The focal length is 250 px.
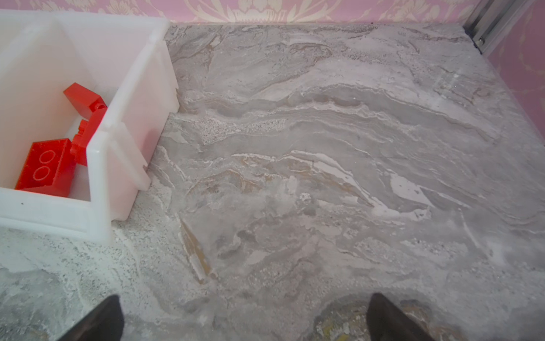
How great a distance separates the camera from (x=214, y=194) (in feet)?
0.712

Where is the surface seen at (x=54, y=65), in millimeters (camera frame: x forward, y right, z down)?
(208, -205, -92)

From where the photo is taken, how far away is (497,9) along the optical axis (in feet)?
1.215

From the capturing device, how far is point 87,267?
0.178 meters

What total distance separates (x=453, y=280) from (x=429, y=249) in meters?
0.023

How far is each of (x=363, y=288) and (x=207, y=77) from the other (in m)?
0.257

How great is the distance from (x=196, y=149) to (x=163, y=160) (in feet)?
0.110

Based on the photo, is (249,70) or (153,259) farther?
(249,70)

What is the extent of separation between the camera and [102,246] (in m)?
0.186

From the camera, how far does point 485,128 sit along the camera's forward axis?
27.5cm

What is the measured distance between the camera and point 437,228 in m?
0.218

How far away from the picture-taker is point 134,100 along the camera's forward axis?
172 millimetres

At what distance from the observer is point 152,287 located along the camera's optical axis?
0.576 feet

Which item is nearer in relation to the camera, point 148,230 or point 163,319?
point 163,319

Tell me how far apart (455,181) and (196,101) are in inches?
10.30

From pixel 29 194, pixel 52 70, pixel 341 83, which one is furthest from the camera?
pixel 341 83

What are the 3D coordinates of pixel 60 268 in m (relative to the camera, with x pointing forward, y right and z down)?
(0.176, -0.166, 0.072)

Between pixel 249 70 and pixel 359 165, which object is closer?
pixel 359 165

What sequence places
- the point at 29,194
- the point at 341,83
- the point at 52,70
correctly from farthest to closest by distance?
the point at 341,83
the point at 52,70
the point at 29,194

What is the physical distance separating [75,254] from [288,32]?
0.343 m

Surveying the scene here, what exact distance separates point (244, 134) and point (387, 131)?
5.70 inches

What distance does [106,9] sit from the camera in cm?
36.0

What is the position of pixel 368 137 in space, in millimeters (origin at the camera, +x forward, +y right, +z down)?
(261, 93, -30)
